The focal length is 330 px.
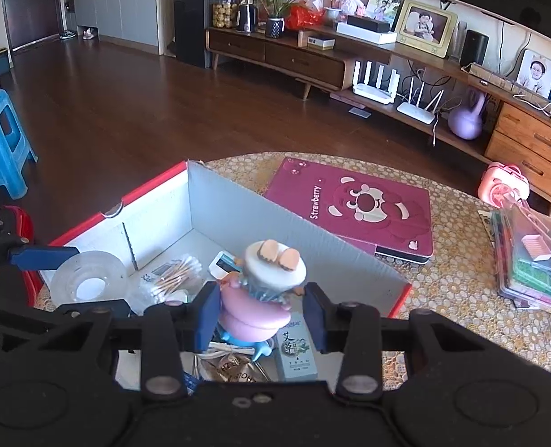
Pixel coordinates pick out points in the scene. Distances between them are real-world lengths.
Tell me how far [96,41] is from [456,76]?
13.227ft

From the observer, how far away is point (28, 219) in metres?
0.948

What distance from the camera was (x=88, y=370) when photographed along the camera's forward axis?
5.5 centimetres

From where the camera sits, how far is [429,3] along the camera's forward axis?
1.398 metres

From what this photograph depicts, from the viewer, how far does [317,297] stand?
117 millimetres

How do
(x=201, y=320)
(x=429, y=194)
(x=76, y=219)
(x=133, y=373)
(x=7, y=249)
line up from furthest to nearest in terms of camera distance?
(x=76, y=219)
(x=429, y=194)
(x=133, y=373)
(x=7, y=249)
(x=201, y=320)

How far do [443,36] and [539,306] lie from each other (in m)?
1.618

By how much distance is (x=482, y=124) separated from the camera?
1.359 meters

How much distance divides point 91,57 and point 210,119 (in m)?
2.166

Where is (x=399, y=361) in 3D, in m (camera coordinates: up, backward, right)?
(-0.148, -0.318, 0.133)

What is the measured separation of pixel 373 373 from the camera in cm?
6.2

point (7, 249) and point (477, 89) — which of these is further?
point (477, 89)

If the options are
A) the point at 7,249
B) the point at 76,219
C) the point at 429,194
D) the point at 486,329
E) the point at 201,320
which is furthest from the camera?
the point at 76,219

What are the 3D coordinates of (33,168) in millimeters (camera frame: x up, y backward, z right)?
(272, -1359, -1225)

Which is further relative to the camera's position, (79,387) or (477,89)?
(477,89)

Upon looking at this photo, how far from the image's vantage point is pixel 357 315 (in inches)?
3.57

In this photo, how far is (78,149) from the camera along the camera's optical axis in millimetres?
1494

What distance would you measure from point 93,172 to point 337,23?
1.460 metres

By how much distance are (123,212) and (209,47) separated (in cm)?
229.7

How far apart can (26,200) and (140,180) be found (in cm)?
55.7

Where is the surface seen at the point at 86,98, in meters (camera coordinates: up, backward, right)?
(0.881, -1.983, -1.337)

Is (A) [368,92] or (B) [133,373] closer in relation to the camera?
(B) [133,373]

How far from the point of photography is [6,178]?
1076 millimetres
